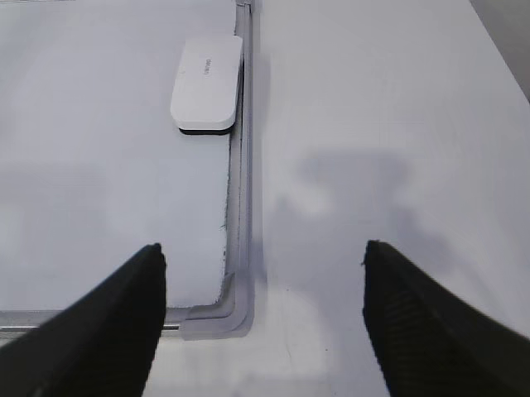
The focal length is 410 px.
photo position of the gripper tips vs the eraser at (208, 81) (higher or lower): lower
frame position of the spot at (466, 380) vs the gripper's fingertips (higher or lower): lower
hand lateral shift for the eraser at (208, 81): left: 48 millimetres
